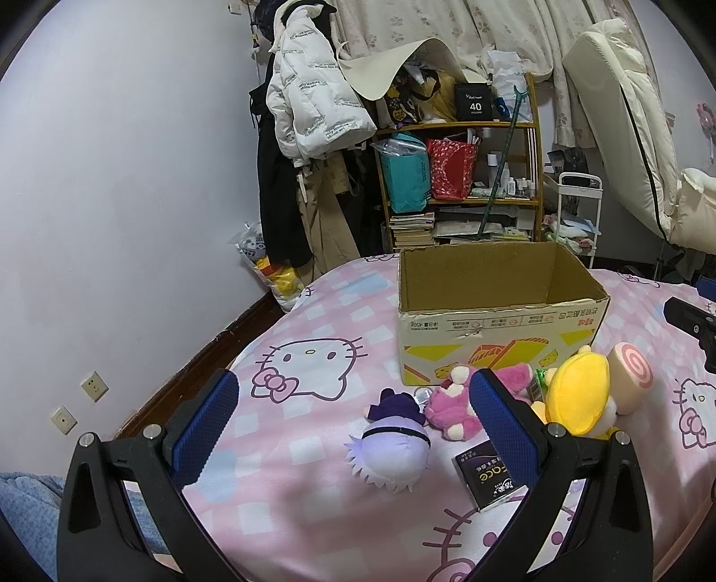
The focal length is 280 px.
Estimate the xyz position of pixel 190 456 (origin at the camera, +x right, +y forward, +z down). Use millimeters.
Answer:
(-48, 60, 49)

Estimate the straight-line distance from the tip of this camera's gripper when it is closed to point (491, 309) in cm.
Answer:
16.0

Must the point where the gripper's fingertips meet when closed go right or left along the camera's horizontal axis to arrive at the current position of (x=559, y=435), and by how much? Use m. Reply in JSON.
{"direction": "right", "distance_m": 0.061}

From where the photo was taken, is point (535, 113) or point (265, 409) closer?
point (265, 409)

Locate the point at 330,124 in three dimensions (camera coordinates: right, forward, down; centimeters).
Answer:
(-7.2, 73.5, -51.2)

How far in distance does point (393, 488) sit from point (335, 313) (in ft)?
1.063

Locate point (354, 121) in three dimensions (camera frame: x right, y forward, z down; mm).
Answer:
(-1, 738, -523)

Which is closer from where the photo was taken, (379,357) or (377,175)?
(379,357)

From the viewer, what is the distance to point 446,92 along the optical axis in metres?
0.848

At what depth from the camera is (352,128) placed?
0.740m

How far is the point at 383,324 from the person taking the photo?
1.362 feet

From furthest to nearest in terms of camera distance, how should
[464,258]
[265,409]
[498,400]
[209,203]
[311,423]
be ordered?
[209,203] → [464,258] → [265,409] → [311,423] → [498,400]

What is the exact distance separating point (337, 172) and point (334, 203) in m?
0.139

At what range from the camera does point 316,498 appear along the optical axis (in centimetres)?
20.4

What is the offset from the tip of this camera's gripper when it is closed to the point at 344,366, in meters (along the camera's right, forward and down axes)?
(-0.013, 0.227, 0.064)

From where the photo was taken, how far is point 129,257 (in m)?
0.745

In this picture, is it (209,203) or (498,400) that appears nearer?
(498,400)

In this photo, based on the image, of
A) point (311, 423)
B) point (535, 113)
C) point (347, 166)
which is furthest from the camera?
point (347, 166)

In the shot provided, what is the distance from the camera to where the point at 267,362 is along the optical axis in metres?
0.401

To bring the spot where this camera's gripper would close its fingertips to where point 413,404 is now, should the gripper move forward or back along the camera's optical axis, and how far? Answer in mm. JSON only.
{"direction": "forward", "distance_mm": 127}

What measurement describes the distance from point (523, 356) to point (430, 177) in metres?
0.954

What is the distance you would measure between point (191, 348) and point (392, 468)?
1100 millimetres

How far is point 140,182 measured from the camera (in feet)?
2.395

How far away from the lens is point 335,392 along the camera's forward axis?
0.323m

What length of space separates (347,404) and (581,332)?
0.285 metres

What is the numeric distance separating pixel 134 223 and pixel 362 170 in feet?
3.354

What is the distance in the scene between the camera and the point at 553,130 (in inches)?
34.45
